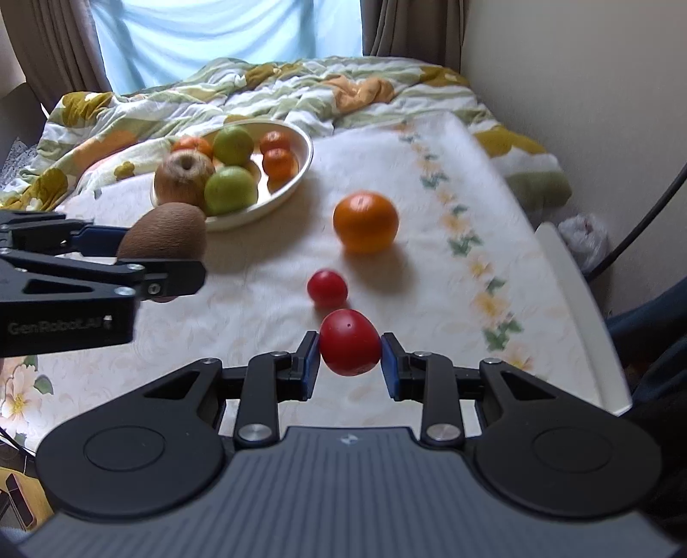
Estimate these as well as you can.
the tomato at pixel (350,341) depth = 5 in
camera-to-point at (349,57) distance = 44 in
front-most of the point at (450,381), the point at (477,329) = The point at (450,381)
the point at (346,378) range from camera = 9 in
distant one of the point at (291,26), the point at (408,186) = The point at (291,26)
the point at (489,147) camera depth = 22 in
